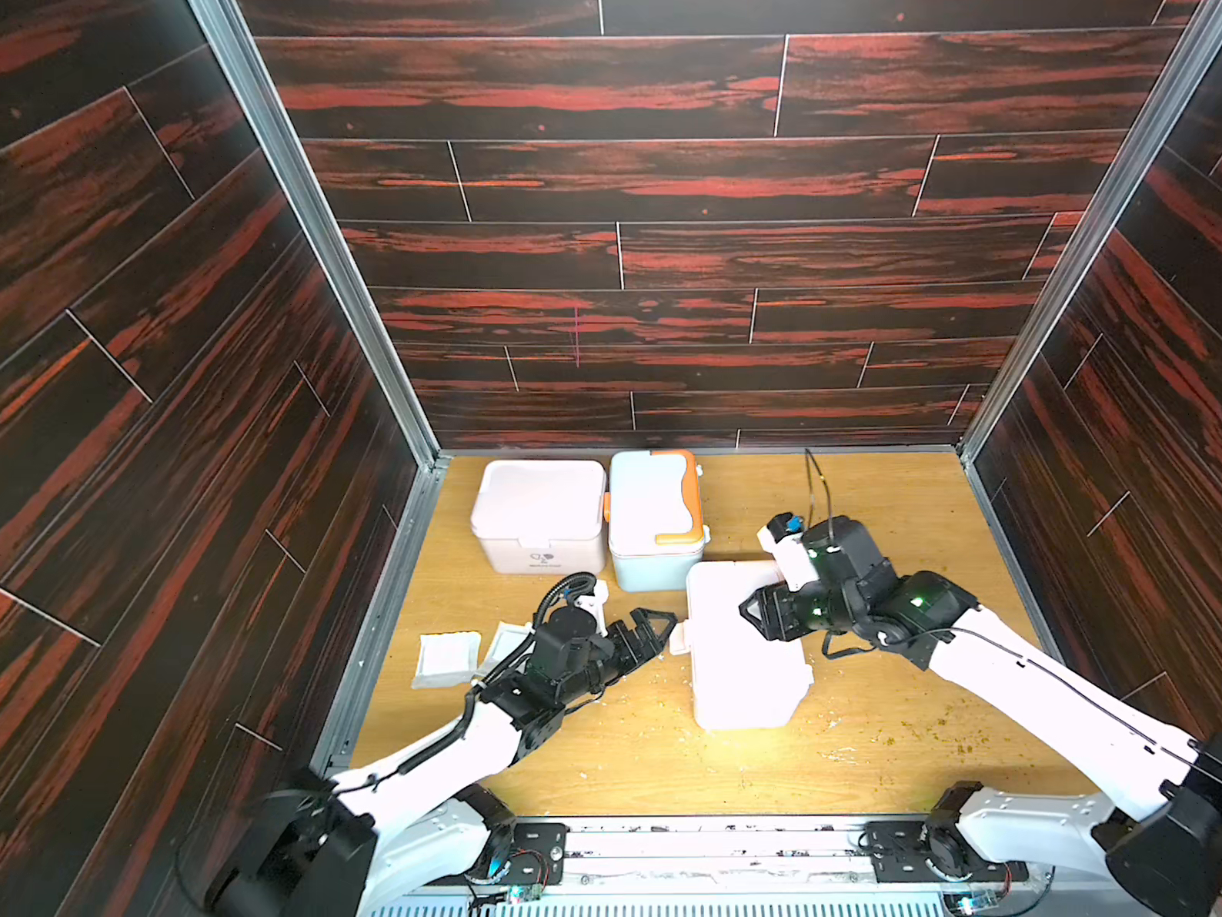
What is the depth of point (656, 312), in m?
0.98
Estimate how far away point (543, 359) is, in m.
1.05
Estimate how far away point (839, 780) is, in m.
0.82
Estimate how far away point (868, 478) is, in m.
1.18
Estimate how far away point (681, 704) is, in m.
0.89
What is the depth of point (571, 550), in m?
0.97
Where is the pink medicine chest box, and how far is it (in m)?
(530, 517), 0.931 m
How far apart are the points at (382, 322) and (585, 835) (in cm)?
91.3
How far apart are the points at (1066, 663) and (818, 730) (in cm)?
47.5
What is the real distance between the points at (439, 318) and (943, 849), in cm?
108.3
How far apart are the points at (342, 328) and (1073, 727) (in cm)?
113.1
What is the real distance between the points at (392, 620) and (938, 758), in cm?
91.9
